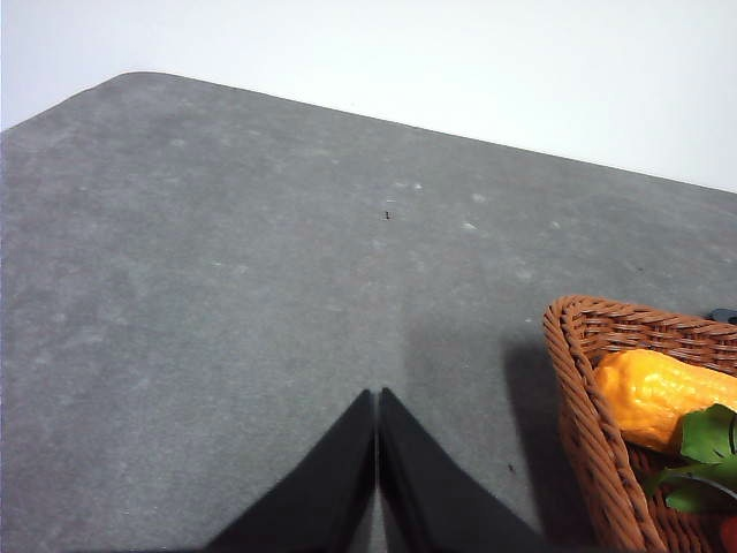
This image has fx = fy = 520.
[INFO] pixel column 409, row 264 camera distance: 41.8 cm
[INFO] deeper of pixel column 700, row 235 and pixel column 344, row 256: pixel column 700, row 235
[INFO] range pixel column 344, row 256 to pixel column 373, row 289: 4.6 cm
